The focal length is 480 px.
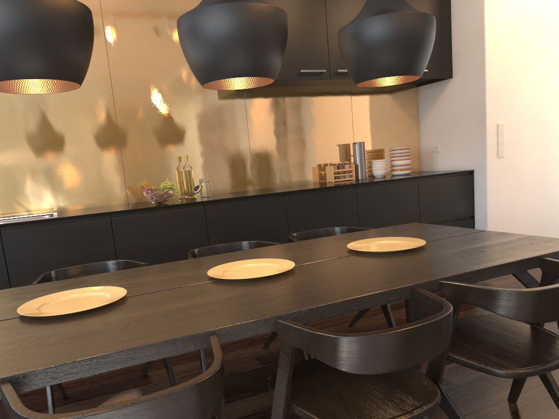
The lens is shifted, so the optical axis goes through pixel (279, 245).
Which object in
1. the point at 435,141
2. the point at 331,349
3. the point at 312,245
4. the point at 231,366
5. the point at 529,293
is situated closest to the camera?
the point at 331,349

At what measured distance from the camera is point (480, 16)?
407 centimetres

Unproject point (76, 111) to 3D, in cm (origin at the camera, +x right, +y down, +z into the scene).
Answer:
(-151, -100, 359)

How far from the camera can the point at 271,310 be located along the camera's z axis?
4.68ft

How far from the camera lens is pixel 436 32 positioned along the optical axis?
14.1ft

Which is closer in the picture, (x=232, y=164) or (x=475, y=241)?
(x=475, y=241)

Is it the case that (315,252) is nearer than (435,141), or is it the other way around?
(315,252)

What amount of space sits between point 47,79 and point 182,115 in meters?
2.26

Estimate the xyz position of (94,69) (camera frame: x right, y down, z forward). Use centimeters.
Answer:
(-138, -132, 361)

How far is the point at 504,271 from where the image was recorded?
1742mm

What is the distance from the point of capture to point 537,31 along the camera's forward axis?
4301 mm

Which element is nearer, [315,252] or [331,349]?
[331,349]

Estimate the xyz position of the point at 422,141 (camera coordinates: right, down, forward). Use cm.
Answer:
(146, -106, 492)

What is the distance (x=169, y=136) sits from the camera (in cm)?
389

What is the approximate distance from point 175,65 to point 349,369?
131 inches

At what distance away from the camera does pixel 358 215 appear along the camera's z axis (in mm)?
3909

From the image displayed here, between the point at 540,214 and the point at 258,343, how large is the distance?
320 cm

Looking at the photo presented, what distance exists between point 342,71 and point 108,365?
334 centimetres

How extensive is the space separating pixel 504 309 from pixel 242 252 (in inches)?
51.3

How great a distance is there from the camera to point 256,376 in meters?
2.56

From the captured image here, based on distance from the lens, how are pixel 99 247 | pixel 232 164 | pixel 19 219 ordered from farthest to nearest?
1. pixel 232 164
2. pixel 19 219
3. pixel 99 247

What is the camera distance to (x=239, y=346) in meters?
3.01

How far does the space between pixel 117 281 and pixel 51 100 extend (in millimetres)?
2170
